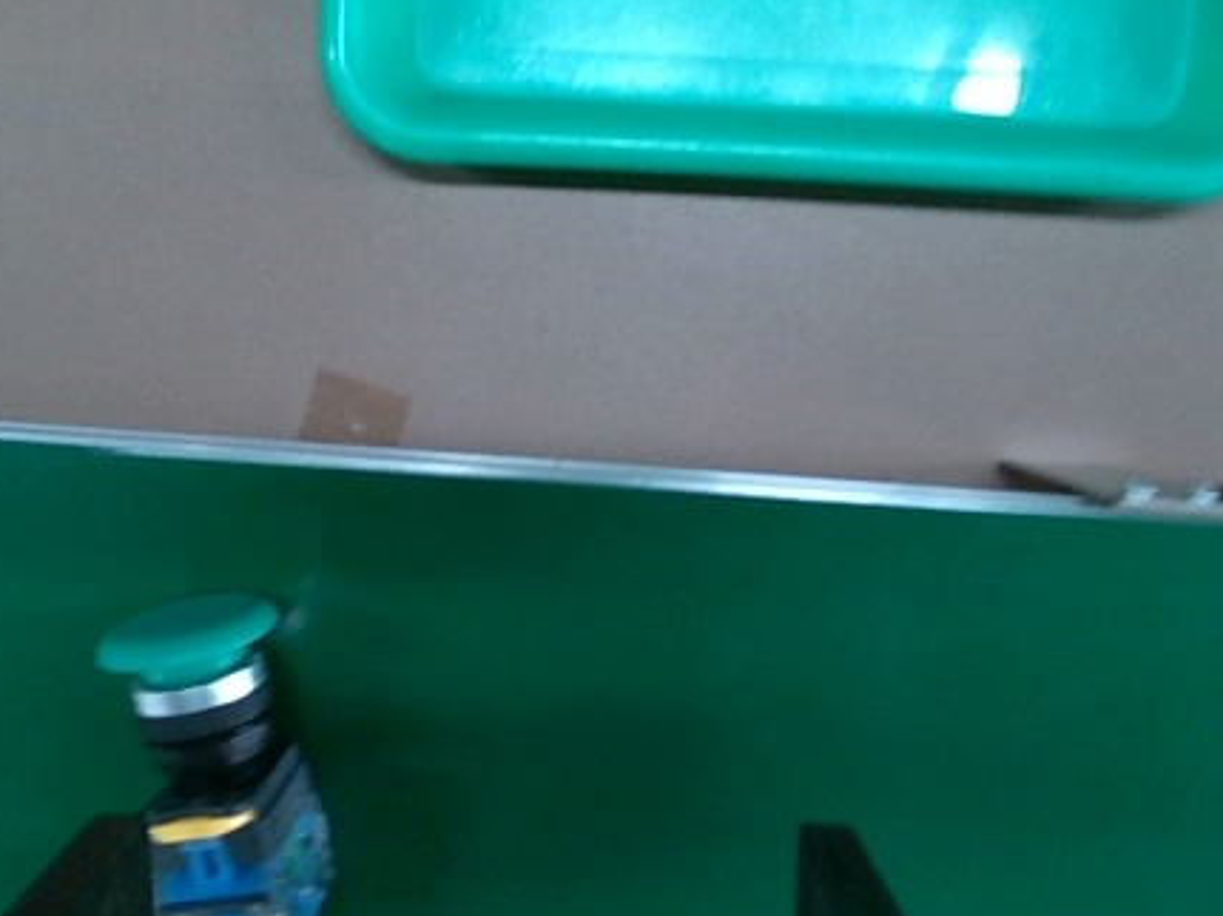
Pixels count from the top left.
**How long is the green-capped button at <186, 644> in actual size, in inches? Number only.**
1.6

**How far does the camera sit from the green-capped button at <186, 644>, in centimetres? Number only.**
24.6

